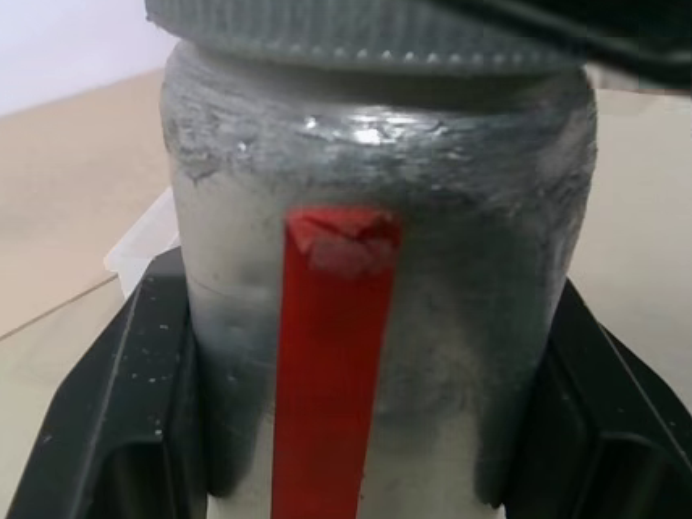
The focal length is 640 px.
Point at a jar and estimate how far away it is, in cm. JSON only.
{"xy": [374, 317], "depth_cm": 5.7}
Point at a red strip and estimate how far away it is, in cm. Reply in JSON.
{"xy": [325, 396], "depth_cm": 6.0}
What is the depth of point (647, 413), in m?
0.062
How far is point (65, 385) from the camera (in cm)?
6.5
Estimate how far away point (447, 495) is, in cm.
6.9
